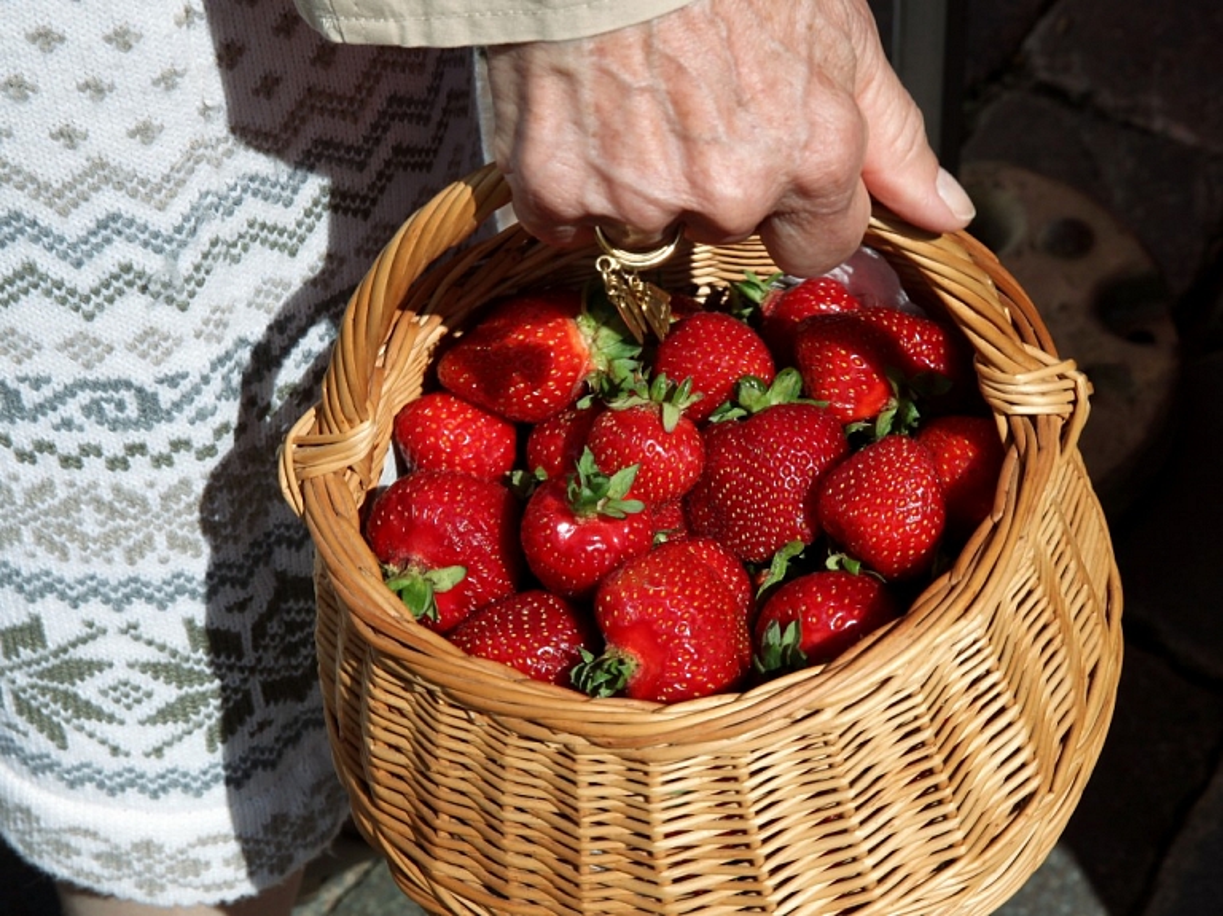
Q1. Measure longest side of the strawberry at [532, 356]. [inches] A rough figure will do. Digits only.
A1. 2

Q2. Would you say the woven basket rim is wider than 4.7 inches? Return a boolean.
A2. True

Q3. Which one is deeper in the image, the woven basket rim or the strawberry at [532, 356]?
A3. strawberry

